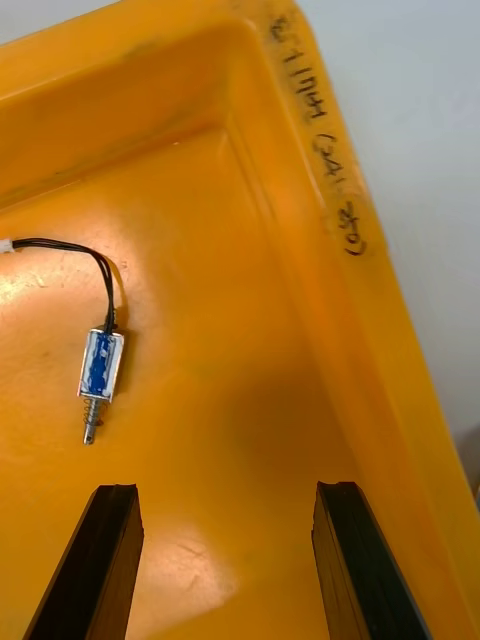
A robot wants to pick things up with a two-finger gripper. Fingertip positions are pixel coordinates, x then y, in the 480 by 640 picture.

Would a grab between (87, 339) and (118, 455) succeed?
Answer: No

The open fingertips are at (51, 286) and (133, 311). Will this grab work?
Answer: No

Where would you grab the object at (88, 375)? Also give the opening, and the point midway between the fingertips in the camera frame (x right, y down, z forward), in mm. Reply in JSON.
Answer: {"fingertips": [[62, 362], [144, 379]], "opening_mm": 38, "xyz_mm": [-58, 28, 180]}

